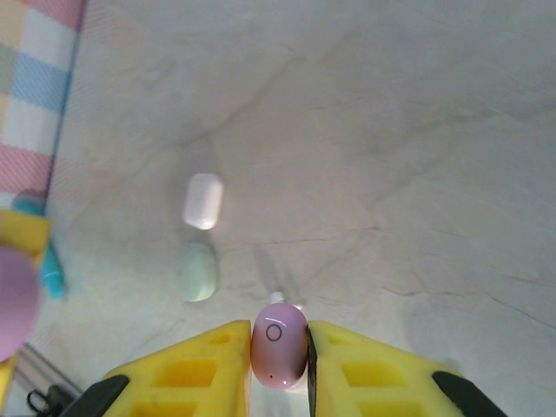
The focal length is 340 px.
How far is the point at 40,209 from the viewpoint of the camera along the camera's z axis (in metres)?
0.632

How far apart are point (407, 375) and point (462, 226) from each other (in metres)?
0.199

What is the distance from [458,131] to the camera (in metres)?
0.241

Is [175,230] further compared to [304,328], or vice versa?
[175,230]

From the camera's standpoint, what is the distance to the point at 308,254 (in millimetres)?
297

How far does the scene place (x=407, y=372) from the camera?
6.4cm

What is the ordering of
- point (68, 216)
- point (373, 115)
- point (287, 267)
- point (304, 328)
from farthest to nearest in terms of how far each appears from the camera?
1. point (68, 216)
2. point (287, 267)
3. point (373, 115)
4. point (304, 328)

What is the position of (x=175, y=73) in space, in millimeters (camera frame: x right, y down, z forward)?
(-131, -181, 451)

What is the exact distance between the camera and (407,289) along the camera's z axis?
24.6 centimetres

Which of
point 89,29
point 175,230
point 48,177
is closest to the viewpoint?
point 175,230

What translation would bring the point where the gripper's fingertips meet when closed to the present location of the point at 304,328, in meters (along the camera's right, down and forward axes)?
(0.007, -0.004, -0.003)

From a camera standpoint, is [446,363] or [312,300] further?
[312,300]

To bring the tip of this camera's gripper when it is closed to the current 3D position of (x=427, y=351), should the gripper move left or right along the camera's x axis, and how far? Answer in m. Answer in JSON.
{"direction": "right", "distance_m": 0.104}

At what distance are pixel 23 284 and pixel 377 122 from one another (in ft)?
0.835

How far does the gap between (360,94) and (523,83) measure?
0.372 feet

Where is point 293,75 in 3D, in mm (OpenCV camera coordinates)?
(19, -132, 334)

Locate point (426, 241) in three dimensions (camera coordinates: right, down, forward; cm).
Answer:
(10.9, 2.2, 24.3)

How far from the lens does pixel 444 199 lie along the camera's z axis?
240 mm

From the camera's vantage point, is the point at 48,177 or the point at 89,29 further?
the point at 48,177

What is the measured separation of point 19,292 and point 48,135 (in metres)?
0.703

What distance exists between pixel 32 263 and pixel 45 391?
0.570m

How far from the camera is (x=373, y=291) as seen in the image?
0.261 m

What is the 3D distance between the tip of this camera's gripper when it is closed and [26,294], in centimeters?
8.1

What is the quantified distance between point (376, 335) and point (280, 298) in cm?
8.8

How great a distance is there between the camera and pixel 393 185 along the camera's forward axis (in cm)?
26.3

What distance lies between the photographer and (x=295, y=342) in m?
0.086

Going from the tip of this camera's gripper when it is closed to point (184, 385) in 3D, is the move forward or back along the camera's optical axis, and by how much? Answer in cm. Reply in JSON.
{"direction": "back", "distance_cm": 2.0}
